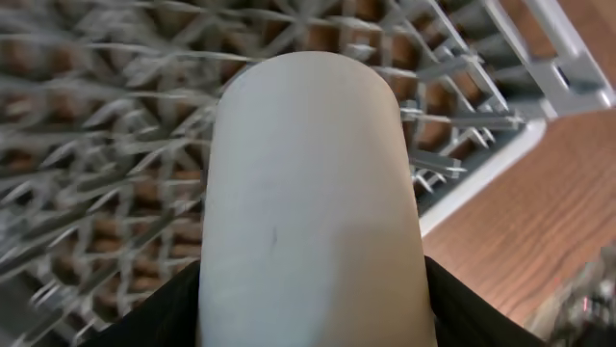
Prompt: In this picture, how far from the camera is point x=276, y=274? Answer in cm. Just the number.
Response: 6.7

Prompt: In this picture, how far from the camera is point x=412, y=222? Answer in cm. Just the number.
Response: 8.5

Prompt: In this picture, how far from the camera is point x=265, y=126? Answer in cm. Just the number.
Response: 8.3

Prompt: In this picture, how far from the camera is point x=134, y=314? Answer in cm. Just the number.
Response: 6.2

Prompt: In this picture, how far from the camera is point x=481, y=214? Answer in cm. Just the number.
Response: 31.8

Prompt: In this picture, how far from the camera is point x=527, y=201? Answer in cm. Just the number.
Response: 31.8

